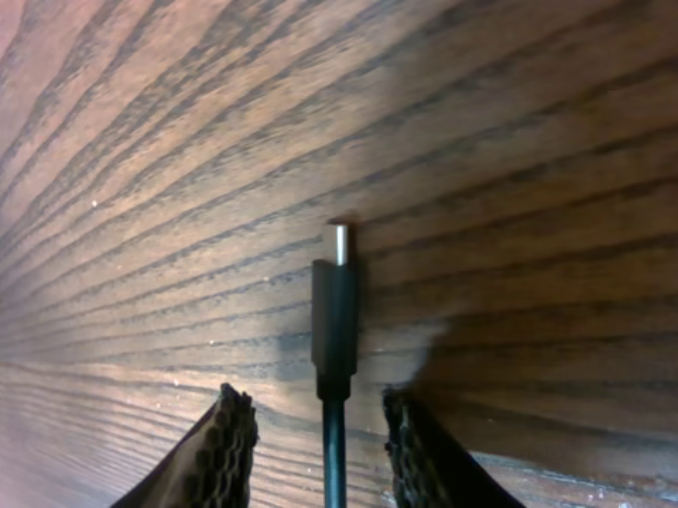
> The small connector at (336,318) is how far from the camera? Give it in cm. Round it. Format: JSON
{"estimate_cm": 8}
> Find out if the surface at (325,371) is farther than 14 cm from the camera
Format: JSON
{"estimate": false}
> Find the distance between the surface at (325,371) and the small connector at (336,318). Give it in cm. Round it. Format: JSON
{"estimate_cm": 1}
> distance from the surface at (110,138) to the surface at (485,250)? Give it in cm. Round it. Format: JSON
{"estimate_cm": 9}
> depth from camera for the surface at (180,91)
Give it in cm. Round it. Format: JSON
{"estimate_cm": 10}
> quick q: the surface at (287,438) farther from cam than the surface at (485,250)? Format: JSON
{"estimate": true}
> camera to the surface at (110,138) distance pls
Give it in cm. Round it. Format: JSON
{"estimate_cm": 11}
